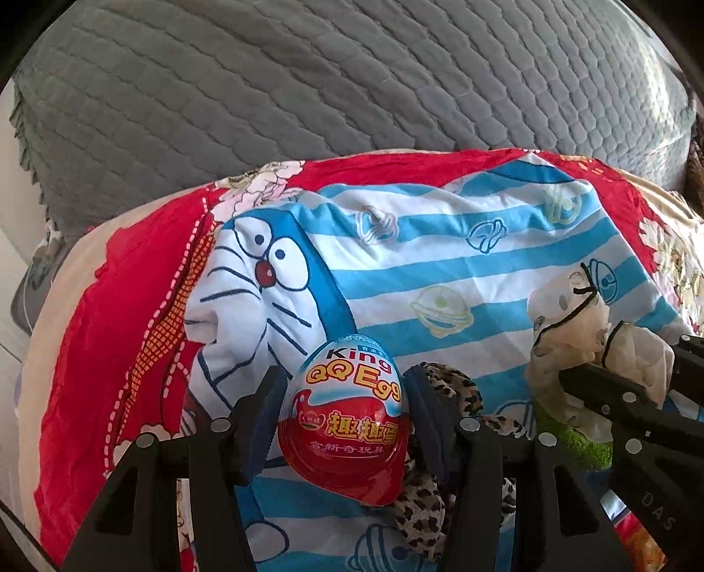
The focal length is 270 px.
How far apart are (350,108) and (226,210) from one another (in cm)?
21.8

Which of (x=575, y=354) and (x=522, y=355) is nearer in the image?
(x=575, y=354)

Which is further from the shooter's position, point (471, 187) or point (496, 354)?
point (471, 187)

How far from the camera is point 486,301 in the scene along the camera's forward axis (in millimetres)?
160

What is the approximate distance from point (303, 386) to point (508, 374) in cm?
11.5

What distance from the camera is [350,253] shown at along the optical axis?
0.591 ft

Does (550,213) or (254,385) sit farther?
(550,213)

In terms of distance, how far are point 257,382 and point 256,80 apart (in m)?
0.358

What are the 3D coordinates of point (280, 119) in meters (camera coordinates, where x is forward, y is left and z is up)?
(0.298, 0.091, 0.244)

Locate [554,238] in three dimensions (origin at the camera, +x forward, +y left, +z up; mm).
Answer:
(163, -161, 49)

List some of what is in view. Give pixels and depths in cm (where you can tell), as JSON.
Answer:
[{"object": "leopard-spot scrunchie", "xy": [445, 387]}, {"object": "blue striped cartoon cloth", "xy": [440, 273], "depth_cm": 17.8}]

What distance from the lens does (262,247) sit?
0.161 m

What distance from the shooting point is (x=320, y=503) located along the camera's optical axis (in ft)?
0.346

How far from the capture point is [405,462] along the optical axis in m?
0.091

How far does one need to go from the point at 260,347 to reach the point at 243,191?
188 mm

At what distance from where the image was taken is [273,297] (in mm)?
158

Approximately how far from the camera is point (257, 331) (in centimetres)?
13.3

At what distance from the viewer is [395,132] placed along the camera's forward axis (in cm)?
32.7
